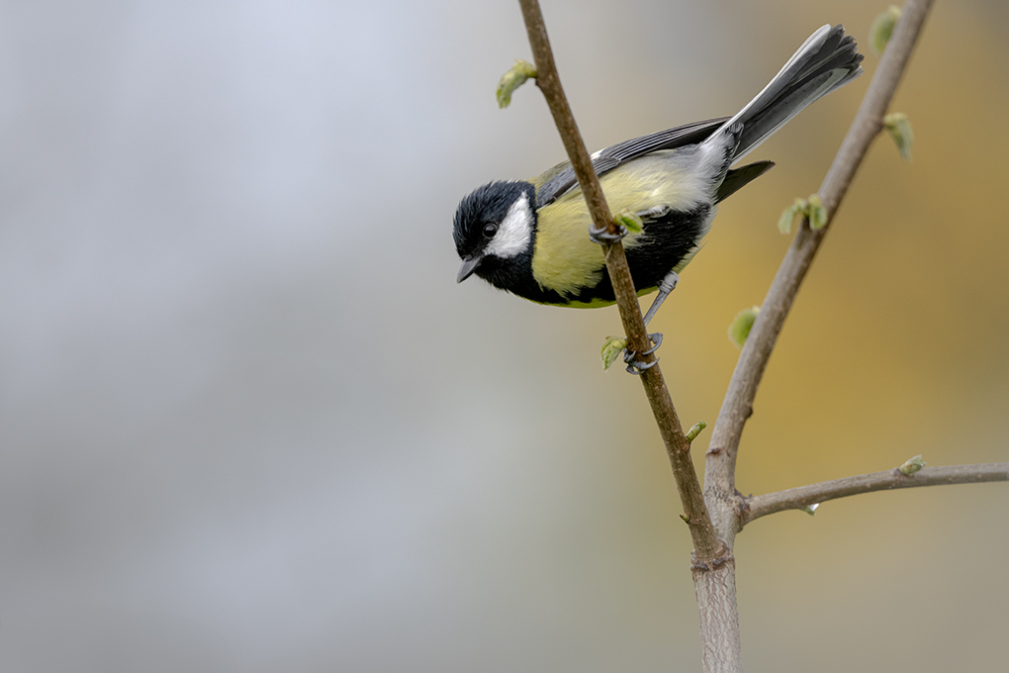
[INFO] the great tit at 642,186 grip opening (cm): 4.3
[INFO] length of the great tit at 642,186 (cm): 12.8
